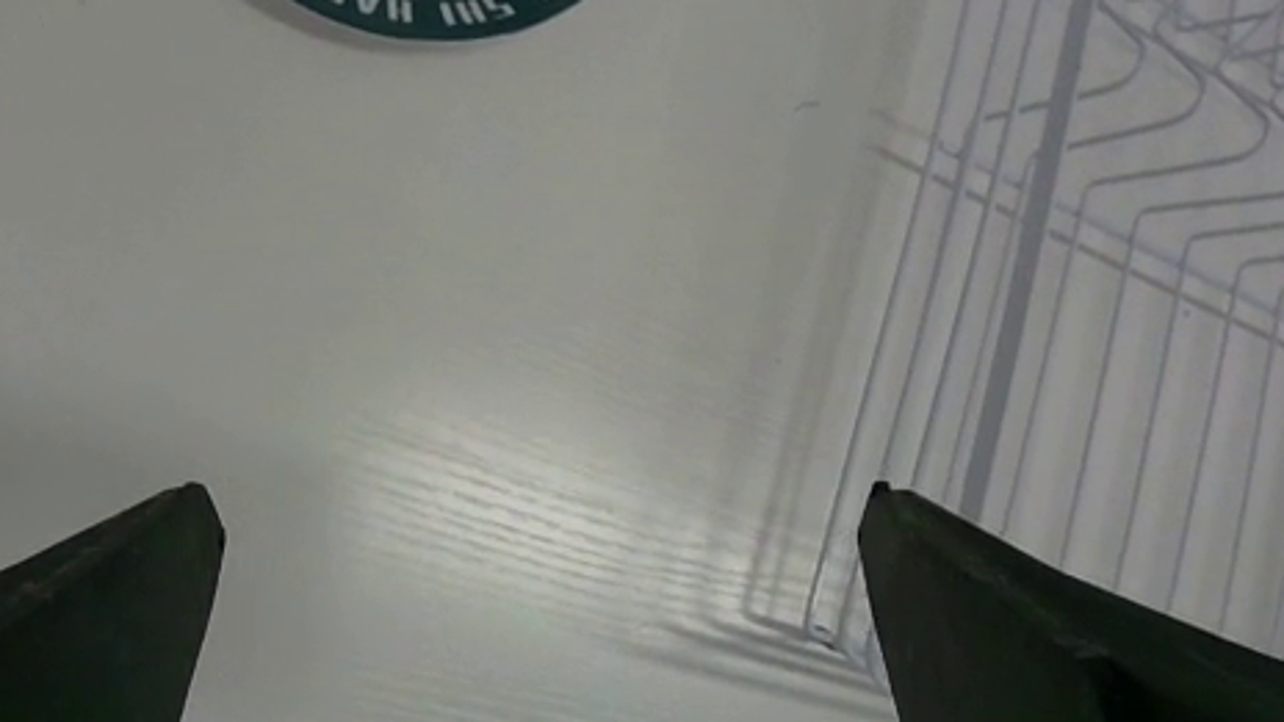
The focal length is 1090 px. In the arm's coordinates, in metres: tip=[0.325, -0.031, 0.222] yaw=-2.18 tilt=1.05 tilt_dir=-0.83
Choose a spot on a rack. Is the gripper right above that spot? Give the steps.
Rack: pixel (1166, 361)
Going straight down, the gripper lands at: (322, 523)
Error right in the image ~ 0.366 m
Error up in the image ~ 0.069 m
Image right, in the arm's axes = (cos(yaw), sin(yaw)) = (cos(-2.18), sin(-2.18)) = (-0.572, -0.820)
Image up, in the arm's axes = (-sin(yaw), cos(yaw)) = (0.820, -0.572)
Move = error right * image right + error up * image up = 0.366 * (-0.572, -0.820) + 0.069 * (0.820, -0.572) = (-0.153, -0.340) m
Goal = tip + move = (0.325, -0.031) + (-0.153, -0.340) = (0.172, -0.371) m
Distance to move = sqrt((-0.153)**2 + (-0.340)**2) = 0.373 m
Lined up (within 0.02 m)? 0.373 >= 0.02, so no
